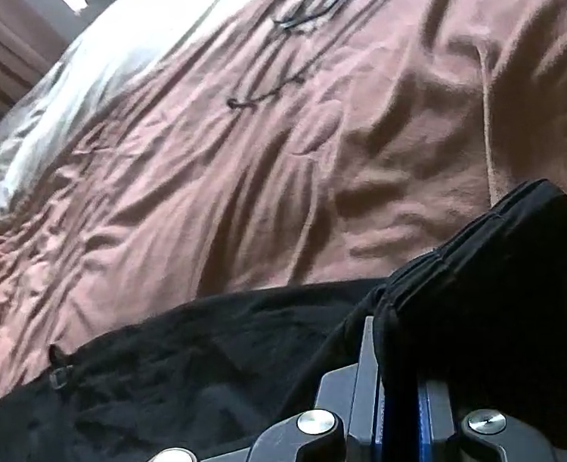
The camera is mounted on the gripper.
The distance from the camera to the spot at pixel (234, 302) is 31.2 cm.
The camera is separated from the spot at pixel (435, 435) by 7.6 cm.
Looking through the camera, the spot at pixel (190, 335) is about 32.3 cm away.
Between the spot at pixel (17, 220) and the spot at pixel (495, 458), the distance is 96.2 cm.
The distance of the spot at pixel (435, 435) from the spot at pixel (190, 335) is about 26.5 cm.
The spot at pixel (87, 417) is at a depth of 36.8 cm.
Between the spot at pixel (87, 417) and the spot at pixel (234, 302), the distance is 18.8 cm.
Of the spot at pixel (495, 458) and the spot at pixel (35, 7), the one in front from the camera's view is the spot at pixel (495, 458).
